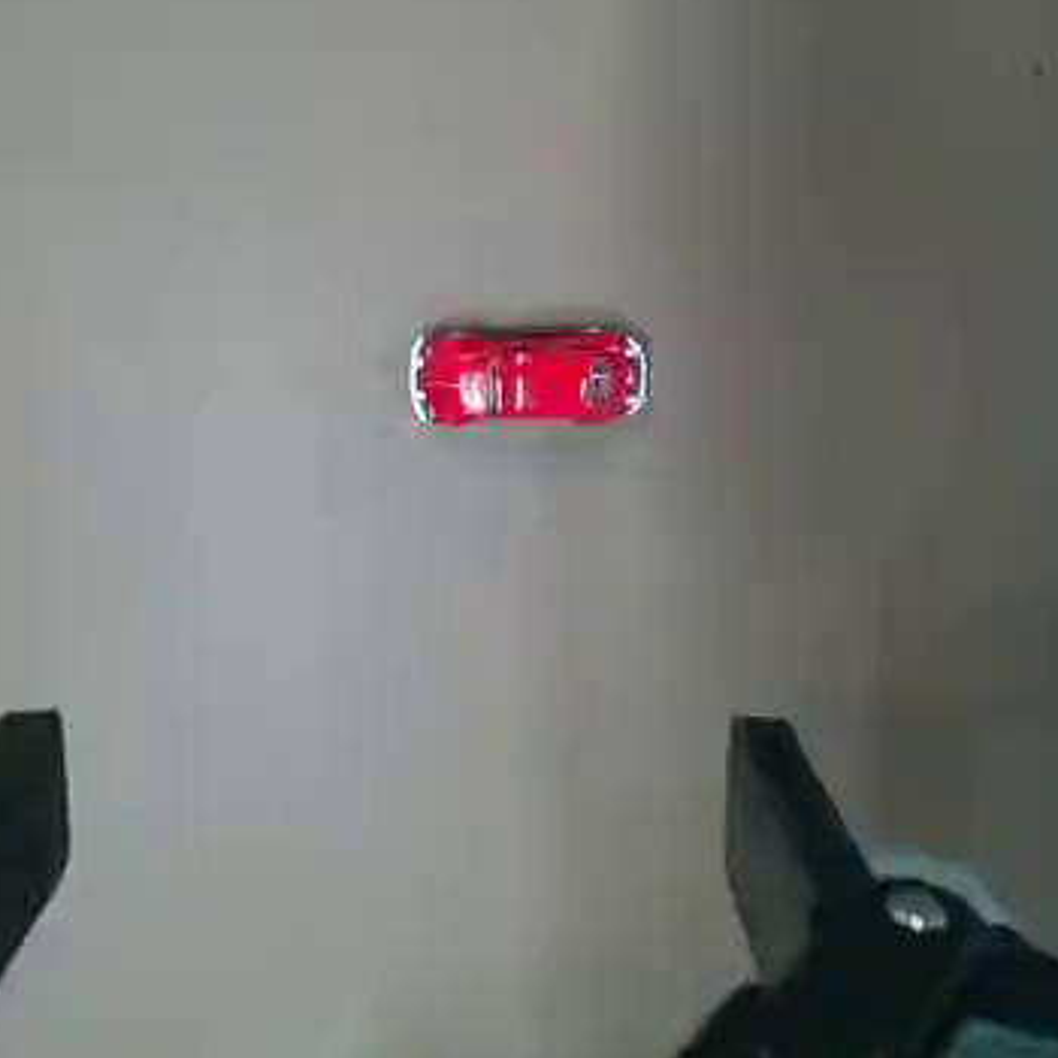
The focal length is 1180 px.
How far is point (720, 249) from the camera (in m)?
0.591
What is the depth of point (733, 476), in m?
0.609
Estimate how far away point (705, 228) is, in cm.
59.0
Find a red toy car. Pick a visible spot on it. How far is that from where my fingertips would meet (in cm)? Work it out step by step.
Where the fingertips would meet: pixel (402, 738), depth ≈ 15.6 cm
Red toy car: pixel (476, 373), depth ≈ 57.6 cm
Ahead = object depth − fingertip depth = 57.6 − 15.6 = 42.0 cm
Right of the fingertips ≈ 1.4 cm
Down from the fingertips ≈ -4.3 cm
Total distance = √(ahead² + right² + down²) = √(42.0² + 1.4² + (-4.3)²) = 42.2 cm
